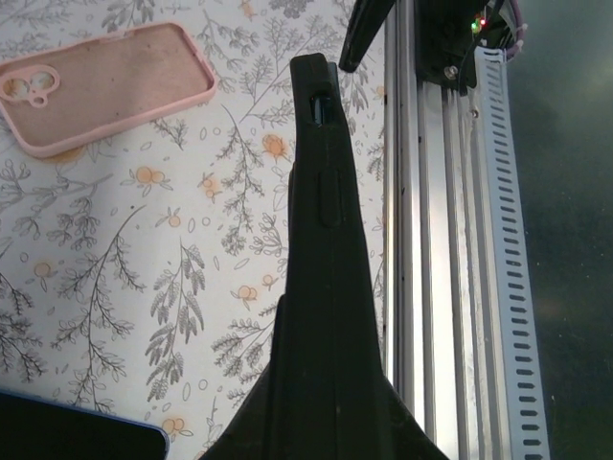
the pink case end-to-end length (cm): 15.3
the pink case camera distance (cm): 30.9
